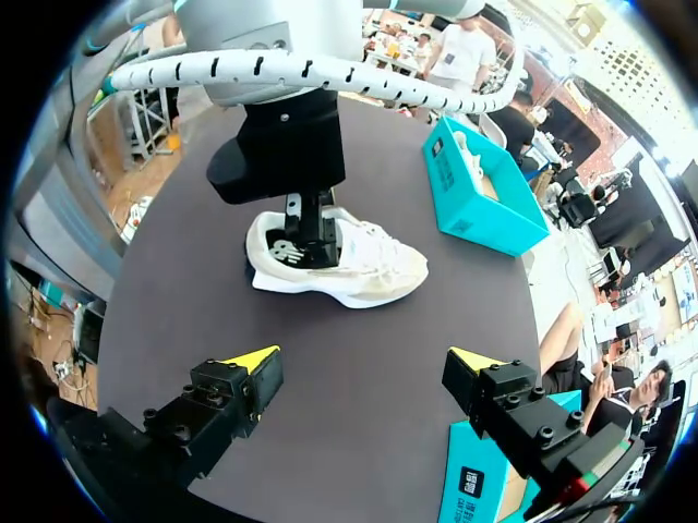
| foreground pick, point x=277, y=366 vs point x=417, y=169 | point x=277, y=366 |
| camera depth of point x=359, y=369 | 32.4 cm |
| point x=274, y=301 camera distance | 32.7 cm |
